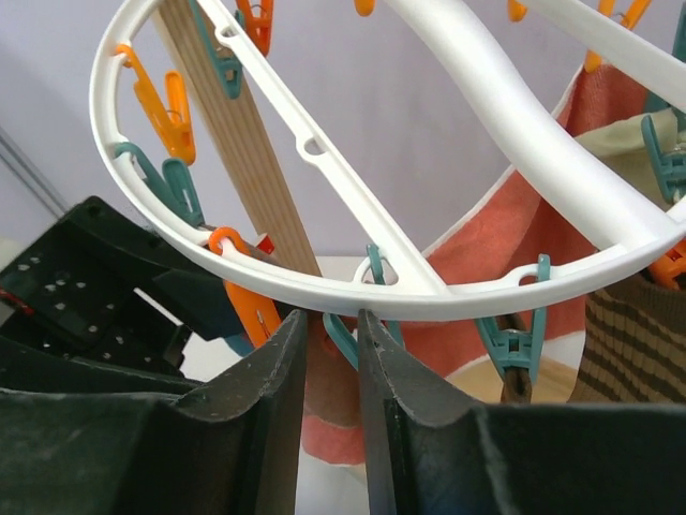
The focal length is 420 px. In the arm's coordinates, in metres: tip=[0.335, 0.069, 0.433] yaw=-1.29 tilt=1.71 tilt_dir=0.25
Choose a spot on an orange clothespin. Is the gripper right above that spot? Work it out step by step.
Orange clothespin: pixel (255, 310)
Where the gripper would land: (332, 318)
Offset right in the picture ≈ -0.039 m
Offset up in the picture ≈ 0.026 m
Picture right, in the arm's axes = (cos(yaw), sin(yaw)) = (cos(-1.29), sin(-1.29)) = (0.277, -0.961)
Picture up, in the arm's axes = (-sin(yaw), cos(yaw)) = (0.961, 0.277)
Move = offset right × picture right + offset up × picture up = -0.039 × (0.277, -0.961) + 0.026 × (0.961, 0.277) = (0.014, 0.045) m
Target = tip + move = (0.335, 0.069) + (0.014, 0.045) = (0.349, 0.114) m
Length of the move = √(0.014² + 0.045²) = 0.047 m
Lined up (within 0.02 m)? 0.047 ≥ 0.02, so no
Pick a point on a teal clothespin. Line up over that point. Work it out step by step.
Teal clothespin: pixel (510, 348)
Where the gripper would land: (332, 318)
Offset right in the picture ≈ 0.062 m
Offset up in the picture ≈ -0.001 m
Picture right, in the arm's axes = (cos(yaw), sin(yaw)) = (cos(-1.29), sin(-1.29)) = (0.277, -0.961)
Picture up, in the arm's axes = (-sin(yaw), cos(yaw)) = (0.961, 0.277)
Move = offset right × picture right + offset up × picture up = 0.062 × (0.277, -0.961) + (-0.001) × (0.961, 0.277) = (0.016, -0.060) m
Target = tip + move = (0.335, 0.069) + (0.016, -0.060) = (0.351, 0.009) m
Length of the move = √(0.016² + (-0.060)²) = 0.062 m
Lined up before the move (within 0.02 m)? 0.062 ≥ 0.02, so no
